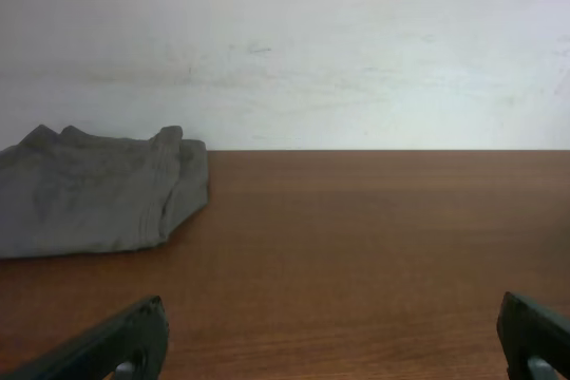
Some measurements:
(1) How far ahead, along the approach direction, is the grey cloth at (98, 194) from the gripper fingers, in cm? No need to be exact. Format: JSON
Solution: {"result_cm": 30}
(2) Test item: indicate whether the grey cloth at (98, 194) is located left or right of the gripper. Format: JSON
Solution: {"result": "left"}
